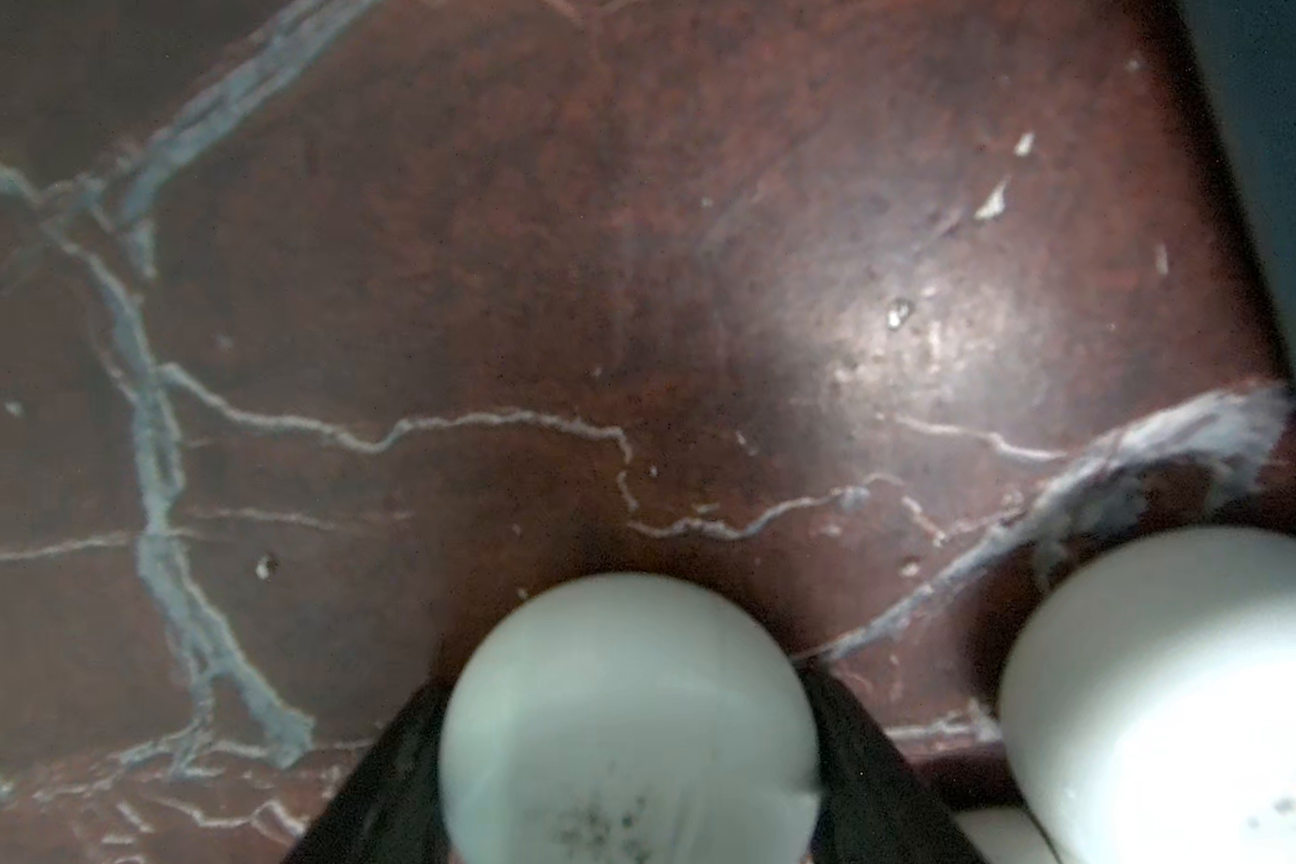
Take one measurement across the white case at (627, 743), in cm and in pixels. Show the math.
Real span ≈ 4.8 cm
Edges: (440, 743), (817, 743)
Span in pixels = 817 - 440 = 377 px
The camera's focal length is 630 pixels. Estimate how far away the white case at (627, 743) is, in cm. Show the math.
Depth = focal length * real span / span in pixels = 630 * 4.8 / 377 = 8.0 cm
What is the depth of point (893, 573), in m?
0.089
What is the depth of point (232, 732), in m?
0.098
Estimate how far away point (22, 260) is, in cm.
7.5
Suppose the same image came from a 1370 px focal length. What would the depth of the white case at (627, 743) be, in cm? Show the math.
Depth = focal length * real span / span in pixels = 1370 * 4.8 / 377 = 17.4 cm
